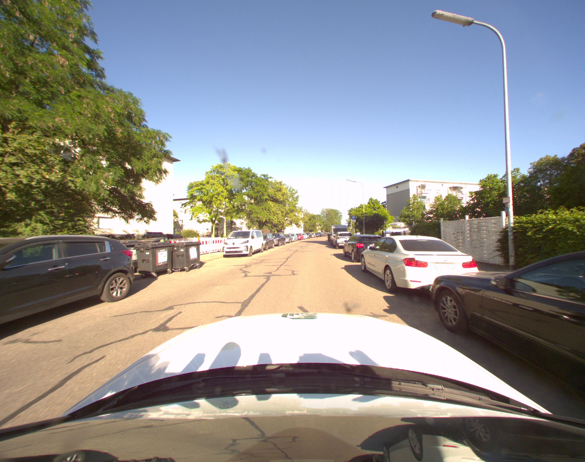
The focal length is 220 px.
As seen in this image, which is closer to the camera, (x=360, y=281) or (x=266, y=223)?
(x=360, y=281)

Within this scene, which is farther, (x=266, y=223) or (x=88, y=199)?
(x=266, y=223)

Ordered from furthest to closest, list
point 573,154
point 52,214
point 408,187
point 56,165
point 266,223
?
1. point 408,187
2. point 266,223
3. point 573,154
4. point 56,165
5. point 52,214

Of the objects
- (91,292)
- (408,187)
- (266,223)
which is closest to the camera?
(91,292)

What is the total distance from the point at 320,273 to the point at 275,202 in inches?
1887

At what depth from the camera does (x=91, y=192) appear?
7817 mm

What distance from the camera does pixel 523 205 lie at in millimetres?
29984

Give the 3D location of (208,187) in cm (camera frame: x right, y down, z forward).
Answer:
(-1576, -746, 3928)

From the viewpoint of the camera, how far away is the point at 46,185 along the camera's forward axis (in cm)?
712

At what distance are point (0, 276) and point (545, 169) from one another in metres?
58.5

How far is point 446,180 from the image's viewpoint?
222ft

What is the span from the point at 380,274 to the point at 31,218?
1180 cm

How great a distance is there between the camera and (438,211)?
50845 millimetres

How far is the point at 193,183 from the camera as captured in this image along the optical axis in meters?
44.3

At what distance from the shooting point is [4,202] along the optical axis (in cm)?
754

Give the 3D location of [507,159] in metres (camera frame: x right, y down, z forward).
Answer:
(7.14, -2.35, 7.42)

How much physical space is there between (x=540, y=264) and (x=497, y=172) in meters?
46.6

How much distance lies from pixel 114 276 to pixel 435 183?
78803mm

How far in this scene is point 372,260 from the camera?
279 inches

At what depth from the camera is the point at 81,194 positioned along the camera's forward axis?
882 centimetres

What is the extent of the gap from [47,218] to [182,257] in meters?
4.50

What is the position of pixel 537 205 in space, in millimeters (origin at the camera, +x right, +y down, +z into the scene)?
(32218, -3185, 29271)
